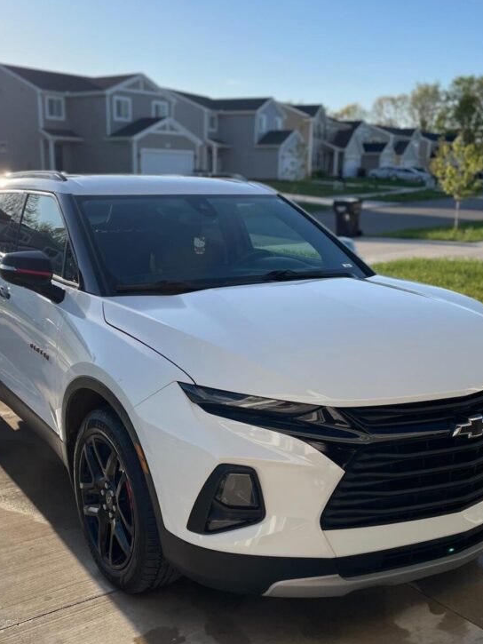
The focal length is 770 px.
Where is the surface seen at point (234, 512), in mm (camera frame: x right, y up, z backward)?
(-24, -683, -2706)

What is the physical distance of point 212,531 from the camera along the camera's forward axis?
8.96ft

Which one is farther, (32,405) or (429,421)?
(32,405)

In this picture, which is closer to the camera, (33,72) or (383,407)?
(383,407)

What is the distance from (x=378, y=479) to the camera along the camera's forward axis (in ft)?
8.89

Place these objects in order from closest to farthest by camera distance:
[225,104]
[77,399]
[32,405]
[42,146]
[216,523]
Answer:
[216,523] < [77,399] < [32,405] < [42,146] < [225,104]

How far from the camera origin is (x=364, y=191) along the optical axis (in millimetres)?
51075

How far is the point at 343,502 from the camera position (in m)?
2.68

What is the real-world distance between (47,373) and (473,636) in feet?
7.64

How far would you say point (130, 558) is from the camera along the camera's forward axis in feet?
10.4

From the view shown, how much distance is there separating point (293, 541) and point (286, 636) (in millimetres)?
630

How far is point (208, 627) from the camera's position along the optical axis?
3093 millimetres

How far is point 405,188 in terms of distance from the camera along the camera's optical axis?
193ft

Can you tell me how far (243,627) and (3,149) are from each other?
4719 cm

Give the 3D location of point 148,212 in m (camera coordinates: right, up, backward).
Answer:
(-0.50, 0.59, -4.20)

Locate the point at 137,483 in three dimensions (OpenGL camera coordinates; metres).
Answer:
(-0.42, -0.65, -3.03)

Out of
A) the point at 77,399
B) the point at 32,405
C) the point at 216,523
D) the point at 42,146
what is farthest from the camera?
the point at 42,146

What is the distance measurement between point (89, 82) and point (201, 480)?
47712 mm

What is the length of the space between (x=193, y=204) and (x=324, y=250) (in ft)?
2.64

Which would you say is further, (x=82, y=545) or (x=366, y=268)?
(x=366, y=268)

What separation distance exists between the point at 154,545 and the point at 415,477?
3.48 ft

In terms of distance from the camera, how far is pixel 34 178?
4749 mm

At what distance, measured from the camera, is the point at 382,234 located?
2319 centimetres
